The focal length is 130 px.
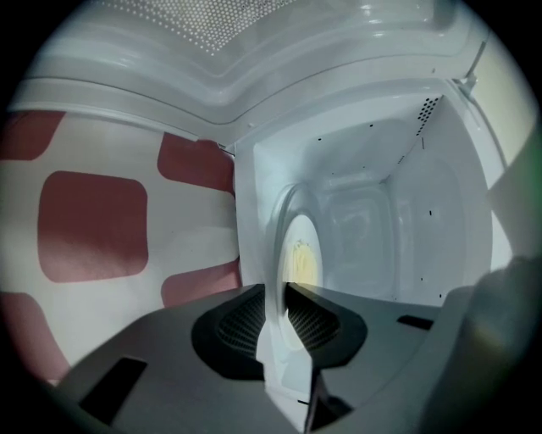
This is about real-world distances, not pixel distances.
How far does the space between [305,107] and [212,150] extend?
10.0 cm

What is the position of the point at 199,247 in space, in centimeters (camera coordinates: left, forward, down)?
(6.5, 10.3, 2.4)

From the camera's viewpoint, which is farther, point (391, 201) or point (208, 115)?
point (391, 201)

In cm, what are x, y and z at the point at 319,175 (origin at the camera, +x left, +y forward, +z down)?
(-9.1, 23.1, -8.8)

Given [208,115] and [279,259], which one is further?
[279,259]

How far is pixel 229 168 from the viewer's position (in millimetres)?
139

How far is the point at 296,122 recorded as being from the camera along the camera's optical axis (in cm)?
8.9

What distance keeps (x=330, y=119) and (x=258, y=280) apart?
15.5 centimetres

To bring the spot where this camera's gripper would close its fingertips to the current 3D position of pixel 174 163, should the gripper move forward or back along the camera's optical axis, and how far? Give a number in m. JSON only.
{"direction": "back", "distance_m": 0.021}

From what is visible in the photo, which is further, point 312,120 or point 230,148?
point 230,148

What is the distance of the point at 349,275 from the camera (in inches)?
10.87

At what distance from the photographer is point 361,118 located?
0.249ft

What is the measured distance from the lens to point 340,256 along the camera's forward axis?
29.4 centimetres

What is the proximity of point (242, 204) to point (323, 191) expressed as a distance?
0.238m

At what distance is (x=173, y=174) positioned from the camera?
0.290ft

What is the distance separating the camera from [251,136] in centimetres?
10.6

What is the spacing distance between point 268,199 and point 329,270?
27.4 cm

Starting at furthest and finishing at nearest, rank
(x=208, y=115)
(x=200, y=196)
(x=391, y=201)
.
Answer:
(x=391, y=201) → (x=200, y=196) → (x=208, y=115)

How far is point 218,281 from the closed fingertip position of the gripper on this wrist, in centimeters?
6.1

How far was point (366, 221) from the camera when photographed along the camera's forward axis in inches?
10.39

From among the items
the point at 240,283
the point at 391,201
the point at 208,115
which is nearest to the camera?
the point at 208,115

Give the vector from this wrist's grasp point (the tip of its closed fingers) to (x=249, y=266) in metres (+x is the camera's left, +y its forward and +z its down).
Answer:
(0.029, 0.002, -0.011)

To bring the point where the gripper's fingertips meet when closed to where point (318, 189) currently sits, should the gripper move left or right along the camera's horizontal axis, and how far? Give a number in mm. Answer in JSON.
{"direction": "right", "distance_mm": 94}

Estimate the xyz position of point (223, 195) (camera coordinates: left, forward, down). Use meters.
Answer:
(0.053, 0.130, -0.027)

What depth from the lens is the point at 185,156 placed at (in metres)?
0.097

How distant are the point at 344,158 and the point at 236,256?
214 millimetres

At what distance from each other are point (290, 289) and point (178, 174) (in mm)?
137
